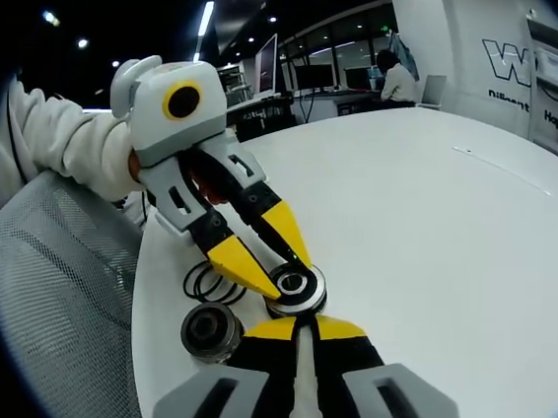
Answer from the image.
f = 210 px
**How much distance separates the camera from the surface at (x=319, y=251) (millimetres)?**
172

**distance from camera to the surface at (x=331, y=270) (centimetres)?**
15.2

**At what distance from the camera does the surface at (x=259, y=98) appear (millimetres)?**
694

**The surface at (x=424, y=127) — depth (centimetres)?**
46.0

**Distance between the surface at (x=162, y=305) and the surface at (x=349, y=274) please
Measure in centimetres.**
16.4

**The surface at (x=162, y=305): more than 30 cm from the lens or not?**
No.

